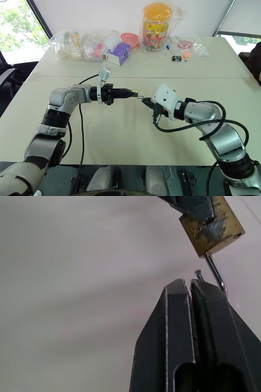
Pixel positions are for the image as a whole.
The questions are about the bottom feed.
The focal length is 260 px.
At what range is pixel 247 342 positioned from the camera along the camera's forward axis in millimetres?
62

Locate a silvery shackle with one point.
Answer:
(215, 271)

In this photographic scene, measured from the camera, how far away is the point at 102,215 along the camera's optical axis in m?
0.253

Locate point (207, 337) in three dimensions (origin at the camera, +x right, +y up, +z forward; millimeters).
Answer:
(19, -11, 62)

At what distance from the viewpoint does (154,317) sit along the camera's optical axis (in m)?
0.073

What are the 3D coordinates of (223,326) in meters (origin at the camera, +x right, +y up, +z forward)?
(0.024, -0.008, 0.064)

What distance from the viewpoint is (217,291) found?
0.250ft

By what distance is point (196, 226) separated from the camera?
12.1 cm

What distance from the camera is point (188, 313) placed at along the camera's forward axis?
7.1cm

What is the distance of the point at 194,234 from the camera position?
0.401 ft

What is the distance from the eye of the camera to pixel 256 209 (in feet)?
1.025
